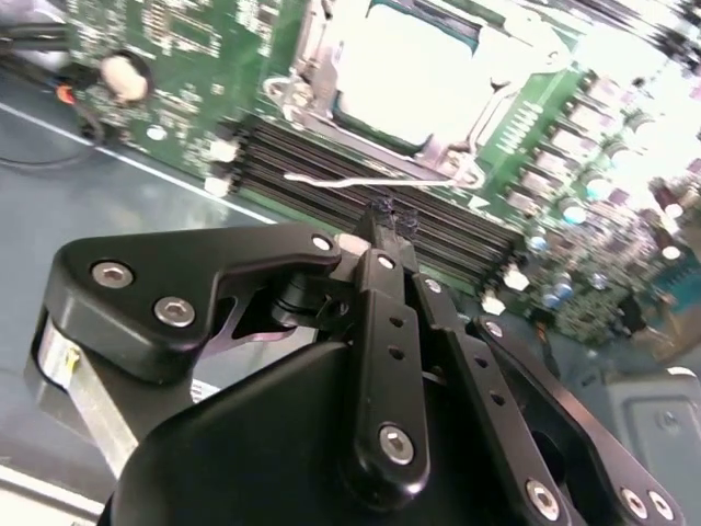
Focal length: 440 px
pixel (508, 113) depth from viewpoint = 0.171 m
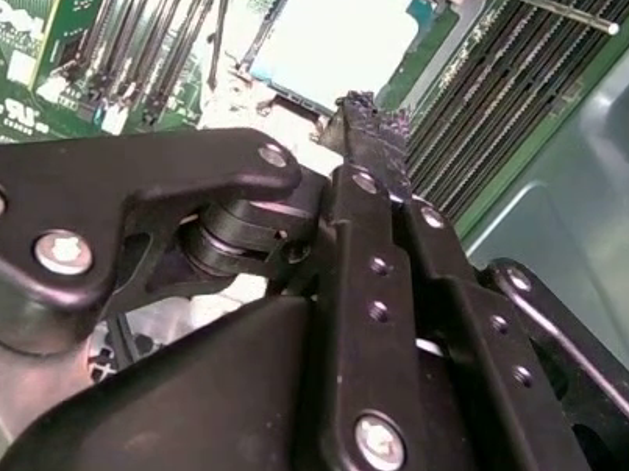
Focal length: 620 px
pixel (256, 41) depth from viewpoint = 0.211 m
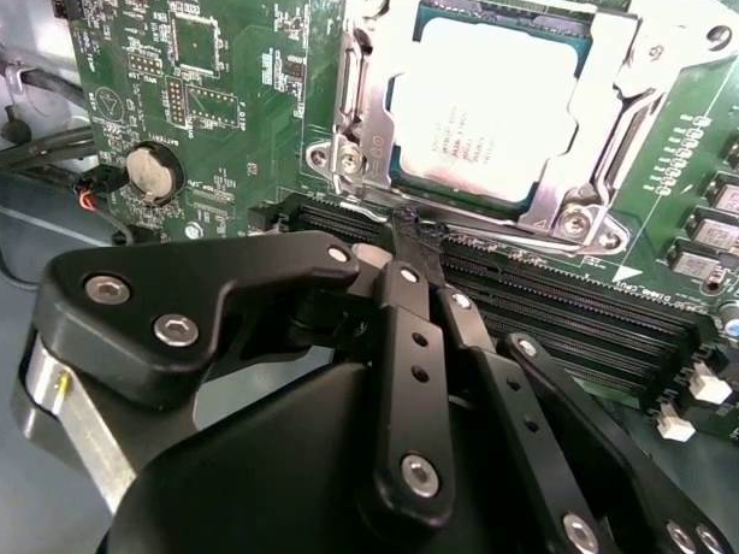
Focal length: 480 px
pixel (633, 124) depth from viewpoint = 0.118 m
